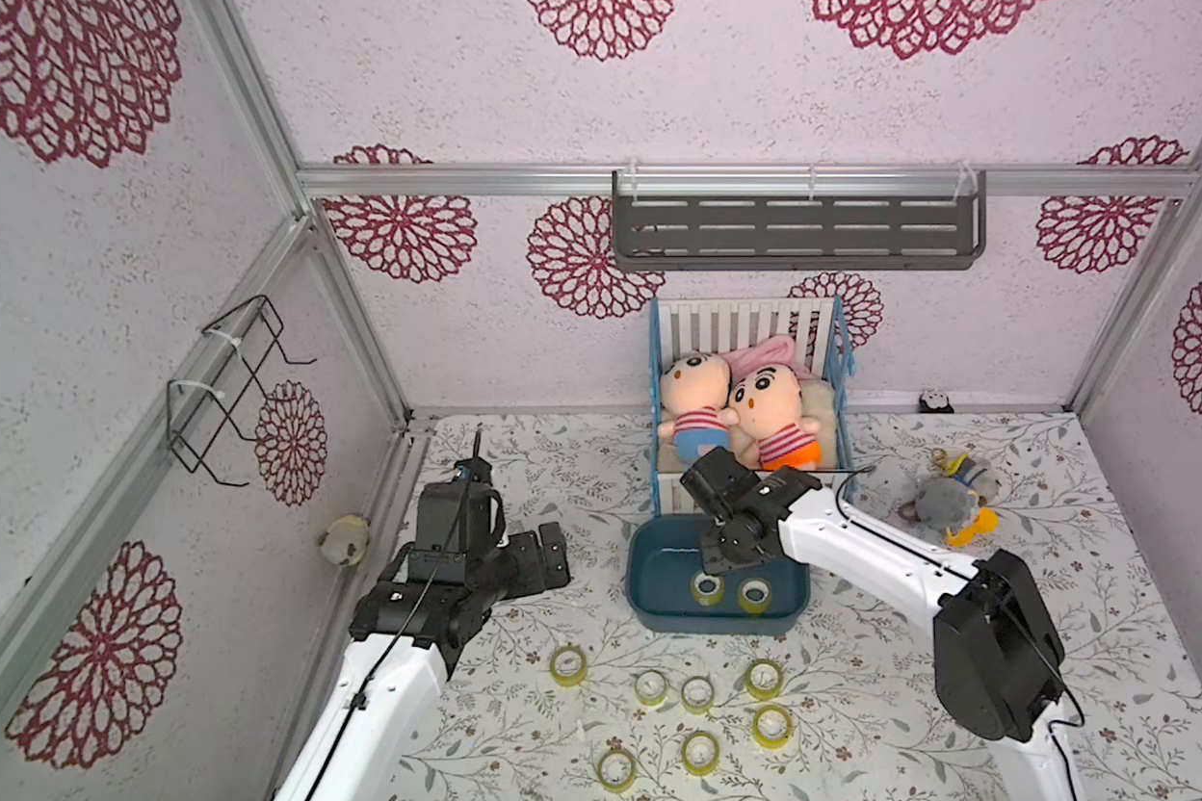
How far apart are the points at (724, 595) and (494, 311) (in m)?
0.575
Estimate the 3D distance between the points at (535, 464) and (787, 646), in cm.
50.6
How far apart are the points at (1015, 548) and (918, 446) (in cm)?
23.1
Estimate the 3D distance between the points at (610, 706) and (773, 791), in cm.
22.7
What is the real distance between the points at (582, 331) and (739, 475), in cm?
52.4
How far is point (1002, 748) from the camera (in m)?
0.588
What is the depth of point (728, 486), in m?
0.750
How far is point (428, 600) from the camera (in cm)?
50.6
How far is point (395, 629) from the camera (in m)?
0.532
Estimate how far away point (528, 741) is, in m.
0.879
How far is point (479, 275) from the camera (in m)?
1.080
